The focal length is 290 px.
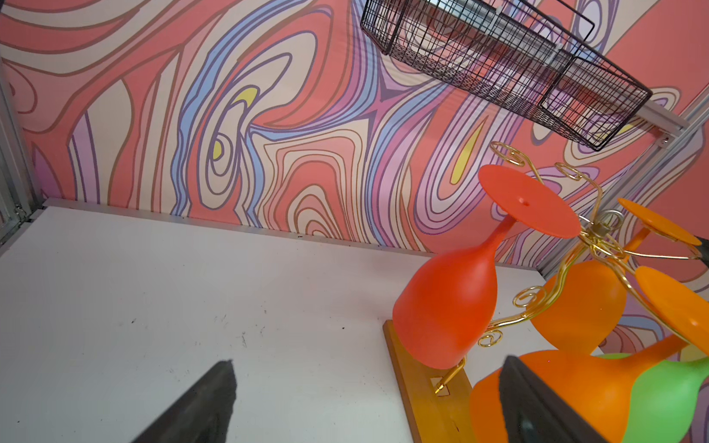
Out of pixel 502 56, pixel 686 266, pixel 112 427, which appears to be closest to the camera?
pixel 112 427

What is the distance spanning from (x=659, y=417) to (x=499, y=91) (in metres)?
0.48

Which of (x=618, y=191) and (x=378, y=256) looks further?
(x=618, y=191)

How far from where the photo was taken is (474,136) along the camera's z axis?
23.08 inches

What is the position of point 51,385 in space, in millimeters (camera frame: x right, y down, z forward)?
(-317, 161, 313)

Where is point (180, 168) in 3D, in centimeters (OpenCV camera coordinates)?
(-30.3, -8.6, 50.6)

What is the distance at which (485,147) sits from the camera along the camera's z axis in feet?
2.00

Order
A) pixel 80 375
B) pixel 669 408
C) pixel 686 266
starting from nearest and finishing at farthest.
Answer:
pixel 669 408, pixel 80 375, pixel 686 266

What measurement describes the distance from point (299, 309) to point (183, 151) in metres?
0.32

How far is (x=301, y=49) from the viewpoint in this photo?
1.436 ft

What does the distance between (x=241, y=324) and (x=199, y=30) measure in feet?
1.29

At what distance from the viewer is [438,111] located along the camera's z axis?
21.25 inches

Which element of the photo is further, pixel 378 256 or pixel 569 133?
pixel 378 256

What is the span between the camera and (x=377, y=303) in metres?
0.55

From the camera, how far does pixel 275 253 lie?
1.804 ft

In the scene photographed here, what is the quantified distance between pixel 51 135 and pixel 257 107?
0.985ft

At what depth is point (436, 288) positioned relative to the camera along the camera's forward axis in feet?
0.85

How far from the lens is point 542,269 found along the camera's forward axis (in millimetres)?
884

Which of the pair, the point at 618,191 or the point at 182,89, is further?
the point at 618,191

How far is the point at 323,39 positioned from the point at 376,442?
0.54m

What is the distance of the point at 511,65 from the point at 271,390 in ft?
2.01

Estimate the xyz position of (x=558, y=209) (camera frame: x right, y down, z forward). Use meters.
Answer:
(0.152, -0.009, 0.211)

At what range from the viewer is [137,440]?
0.07 meters
